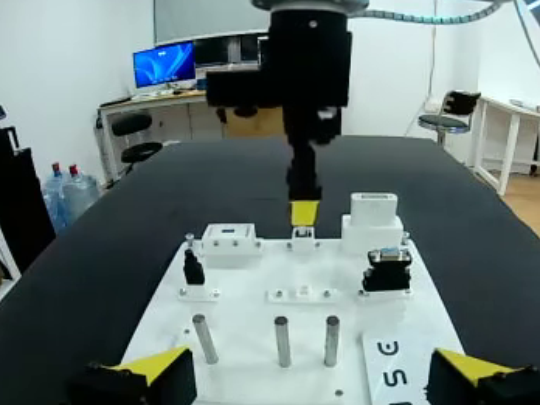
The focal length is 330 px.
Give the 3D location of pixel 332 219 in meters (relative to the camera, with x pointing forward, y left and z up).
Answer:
(0.395, -0.077, -0.021)

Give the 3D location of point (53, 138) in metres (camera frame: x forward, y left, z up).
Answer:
(2.002, 1.606, 0.500)

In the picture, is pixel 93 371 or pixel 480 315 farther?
pixel 480 315

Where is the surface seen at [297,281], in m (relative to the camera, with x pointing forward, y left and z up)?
(0.284, -0.024, -0.070)

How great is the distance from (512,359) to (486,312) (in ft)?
0.181

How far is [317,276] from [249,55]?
309.2cm

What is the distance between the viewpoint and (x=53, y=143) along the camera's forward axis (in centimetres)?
200.6

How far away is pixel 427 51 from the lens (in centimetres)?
242.7

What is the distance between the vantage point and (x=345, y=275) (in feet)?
0.937

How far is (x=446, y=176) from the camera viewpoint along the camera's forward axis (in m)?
0.532

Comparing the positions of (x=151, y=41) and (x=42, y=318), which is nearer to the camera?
(x=42, y=318)

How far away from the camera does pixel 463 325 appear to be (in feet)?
0.707

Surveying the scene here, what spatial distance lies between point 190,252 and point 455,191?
418 millimetres

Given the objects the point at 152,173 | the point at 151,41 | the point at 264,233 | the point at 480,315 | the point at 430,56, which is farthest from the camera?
the point at 151,41

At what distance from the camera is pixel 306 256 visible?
0.318 metres

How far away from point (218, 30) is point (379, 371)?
3358 mm

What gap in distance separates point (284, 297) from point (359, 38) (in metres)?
2.869

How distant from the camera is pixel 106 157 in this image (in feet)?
8.700

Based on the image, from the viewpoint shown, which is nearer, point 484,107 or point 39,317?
point 39,317

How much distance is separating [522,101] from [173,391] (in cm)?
295.0

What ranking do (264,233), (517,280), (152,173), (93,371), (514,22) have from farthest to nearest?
1. (514,22)
2. (152,173)
3. (264,233)
4. (517,280)
5. (93,371)

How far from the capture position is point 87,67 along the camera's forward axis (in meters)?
2.257

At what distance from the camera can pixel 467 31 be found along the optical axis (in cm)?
208.8
